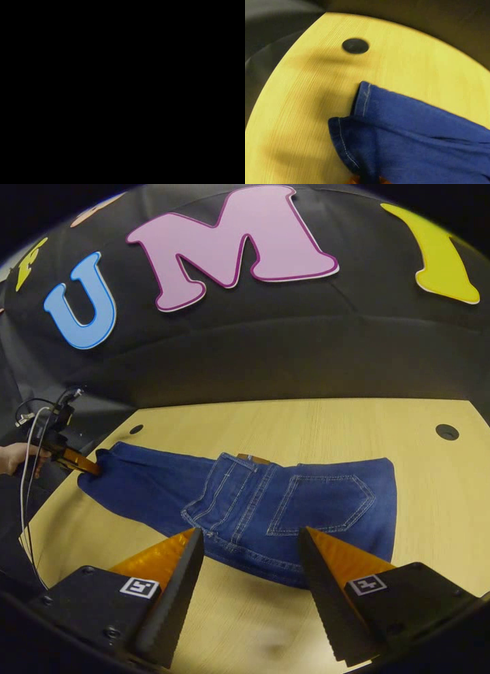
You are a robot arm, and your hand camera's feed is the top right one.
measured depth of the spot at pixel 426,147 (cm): 17.4
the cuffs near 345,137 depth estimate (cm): 17.1
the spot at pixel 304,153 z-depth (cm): 15.5
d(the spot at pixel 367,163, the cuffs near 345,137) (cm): 4.4
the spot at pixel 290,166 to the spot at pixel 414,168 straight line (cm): 15.3
